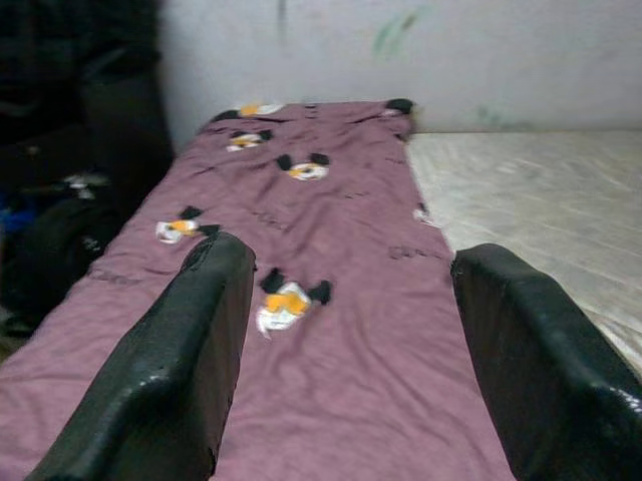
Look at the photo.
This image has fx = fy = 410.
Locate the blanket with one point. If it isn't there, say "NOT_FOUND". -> (332, 331)
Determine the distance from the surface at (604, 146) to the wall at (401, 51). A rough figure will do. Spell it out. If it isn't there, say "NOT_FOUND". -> Fifty-nine centimetres
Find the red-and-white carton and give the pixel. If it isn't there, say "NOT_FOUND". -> NOT_FOUND
